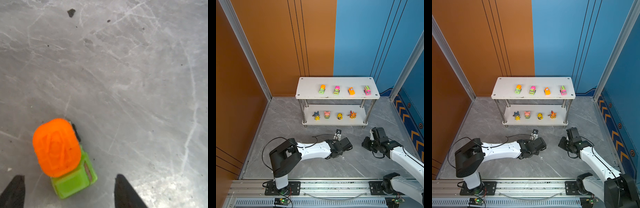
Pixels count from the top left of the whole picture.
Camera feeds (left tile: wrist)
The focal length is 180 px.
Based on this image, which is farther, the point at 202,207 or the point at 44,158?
the point at 202,207

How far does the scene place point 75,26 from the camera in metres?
0.14

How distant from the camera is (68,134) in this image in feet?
0.34

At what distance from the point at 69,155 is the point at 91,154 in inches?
1.46

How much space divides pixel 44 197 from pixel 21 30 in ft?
0.41

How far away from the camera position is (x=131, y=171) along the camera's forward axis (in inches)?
5.65

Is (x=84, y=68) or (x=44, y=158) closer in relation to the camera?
(x=44, y=158)

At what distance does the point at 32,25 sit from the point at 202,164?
16.5cm

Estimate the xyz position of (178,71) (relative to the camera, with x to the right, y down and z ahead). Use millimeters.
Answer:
(57, -25, 153)

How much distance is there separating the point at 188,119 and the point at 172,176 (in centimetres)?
4.1

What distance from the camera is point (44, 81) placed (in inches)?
5.40

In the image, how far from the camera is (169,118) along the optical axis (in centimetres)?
15.0

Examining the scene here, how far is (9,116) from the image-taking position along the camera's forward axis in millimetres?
132

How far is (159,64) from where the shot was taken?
151mm

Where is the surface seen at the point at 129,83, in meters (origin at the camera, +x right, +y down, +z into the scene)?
(0.019, -0.016, 0.147)

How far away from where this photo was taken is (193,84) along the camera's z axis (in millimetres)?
154

